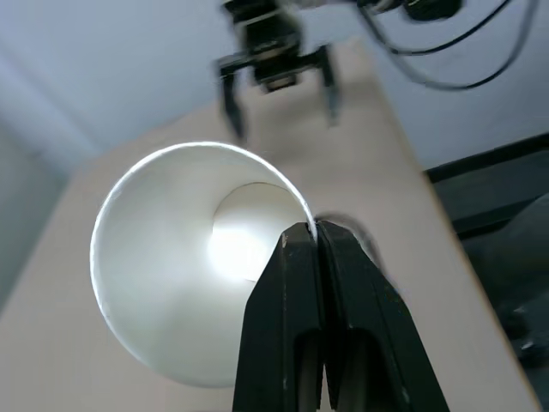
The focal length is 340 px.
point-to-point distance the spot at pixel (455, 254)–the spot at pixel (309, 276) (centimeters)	33.7
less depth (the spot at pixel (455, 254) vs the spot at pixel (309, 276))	spot at pixel (309, 276)
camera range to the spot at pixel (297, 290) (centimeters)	6.5
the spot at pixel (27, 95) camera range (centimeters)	86.0
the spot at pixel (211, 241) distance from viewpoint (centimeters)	15.8
